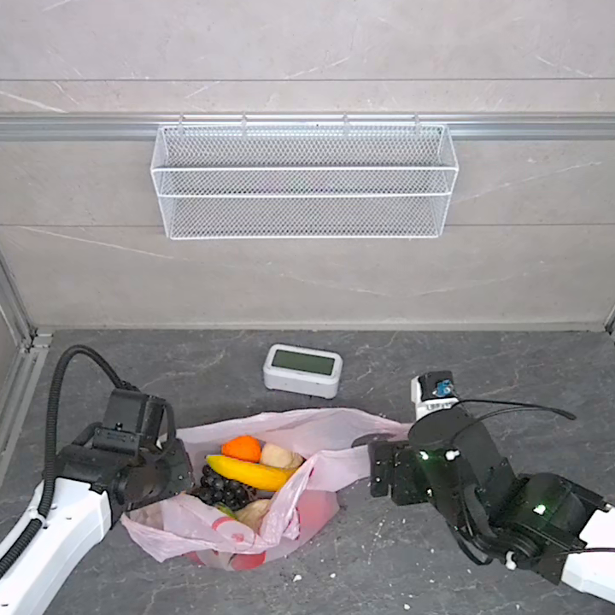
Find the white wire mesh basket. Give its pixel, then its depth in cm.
(205, 193), 89.9 cm
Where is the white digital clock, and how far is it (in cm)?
(298, 371), 110.7 cm
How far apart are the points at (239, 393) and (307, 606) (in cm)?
40.7
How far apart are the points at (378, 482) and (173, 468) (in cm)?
25.5
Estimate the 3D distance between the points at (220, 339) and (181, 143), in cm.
39.9
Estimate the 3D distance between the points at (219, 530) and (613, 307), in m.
0.93
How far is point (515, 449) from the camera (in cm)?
105.7
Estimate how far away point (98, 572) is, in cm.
91.6
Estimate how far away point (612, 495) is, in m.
1.00
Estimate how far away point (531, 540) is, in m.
0.52
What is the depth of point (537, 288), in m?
1.19
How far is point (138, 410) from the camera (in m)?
0.66
